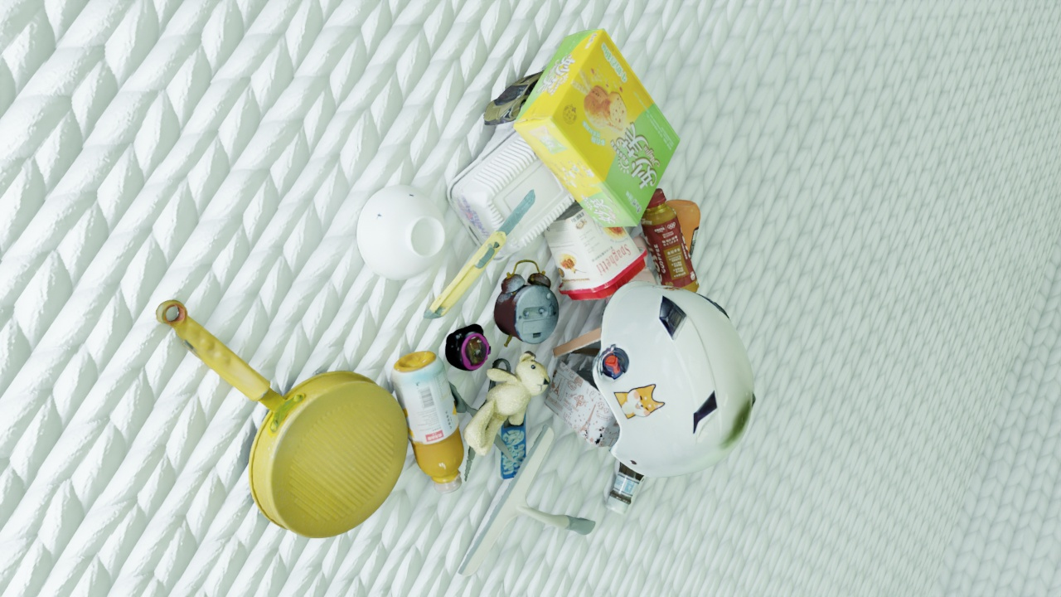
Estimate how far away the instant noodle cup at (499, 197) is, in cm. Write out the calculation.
Edge pixels: (470, 235), (548, 168)
Physical span ≈ 13.7 cm
Span in the image = √((548 − 470)² + (235 − 168)²) = 103 px
Focal length ≈ 760 px
Depth = focal length × physical span / span in the image = 760 × 13.7 / 103 = 101.1 cm
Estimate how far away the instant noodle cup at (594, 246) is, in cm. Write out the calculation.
Edge pixels: (556, 219), (619, 288)
Physical span ≈ 13.4 cm
Span in the image = √((619 − 556)² + (288 − 219)²) = 93 px
Depth = focal length × physical span / span in the image = 760 × 13.4 / 93 = 109.5 cm
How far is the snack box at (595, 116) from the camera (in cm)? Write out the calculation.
Edge pixels: (545, 67), (653, 194)
Physical span ≈ 21.7 cm
Span in the image = √((653 − 545)² + (194 − 67)²) = 167 px
Depth = focal length × physical span / span in the image = 760 × 21.7 / 167 = 98.8 cm
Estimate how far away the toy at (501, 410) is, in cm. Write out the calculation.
Edge pixels: (534, 354), (468, 447)
Physical span ≈ 15.2 cm
Span in the image = √((534 − 468)² + (447 − 354)²) = 114 px
Depth = focal length × physical span / span in the image = 760 × 15.2 / 114 = 101.3 cm
